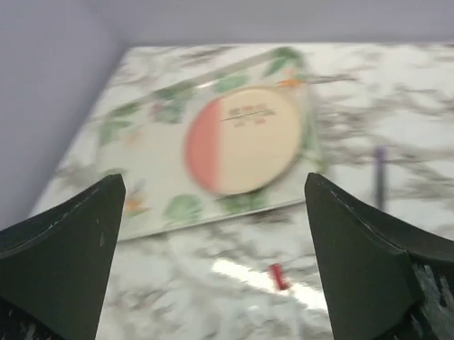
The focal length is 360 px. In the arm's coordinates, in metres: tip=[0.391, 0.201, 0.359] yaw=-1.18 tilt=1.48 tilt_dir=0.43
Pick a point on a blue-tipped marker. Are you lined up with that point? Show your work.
Blue-tipped marker: pixel (380, 152)
Going straight down, the gripper lands at: (338, 309)
Error right in the image: about 0.093 m
Error up in the image: about 0.191 m
Image right, in the arm's axes = (cos(yaw), sin(yaw)) = (cos(-1.18), sin(-1.18)) = (0.381, -0.925)
Image up, in the arm's axes = (-sin(yaw), cos(yaw)) = (0.925, 0.381)
Move = error right * image right + error up * image up = 0.093 * (0.381, -0.925) + 0.191 * (0.925, 0.381) = (0.212, -0.013) m
Target = tip + move = (0.391, 0.201) + (0.212, -0.013) = (0.603, 0.188) m
Distance to move = sqrt(0.212^2 + (-0.013)^2) = 0.212 m
Lined up (within 0.02 m)? 0.212 >= 0.02, so no
